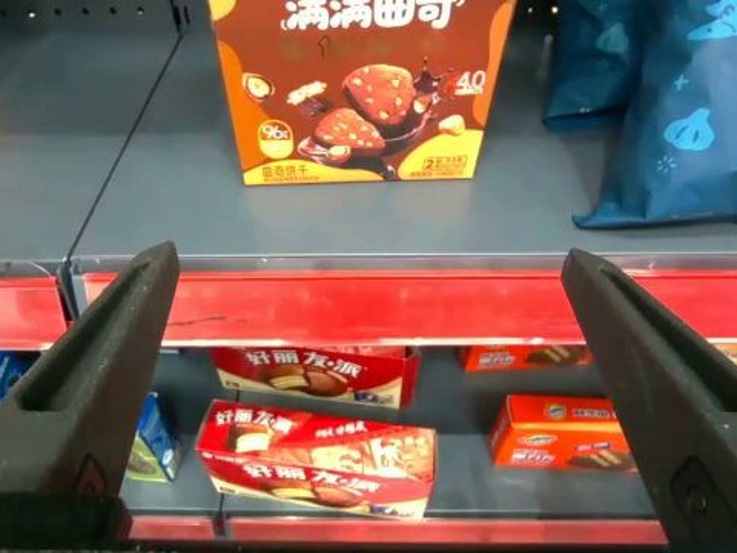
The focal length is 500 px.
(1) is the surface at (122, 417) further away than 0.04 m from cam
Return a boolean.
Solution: True
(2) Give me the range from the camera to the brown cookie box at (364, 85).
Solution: 0.248 m
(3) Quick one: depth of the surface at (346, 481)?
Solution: 0.489 m
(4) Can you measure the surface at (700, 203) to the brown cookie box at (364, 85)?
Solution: 0.168 m
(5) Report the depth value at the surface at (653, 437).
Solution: 0.091 m
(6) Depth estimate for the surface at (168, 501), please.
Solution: 0.551 m
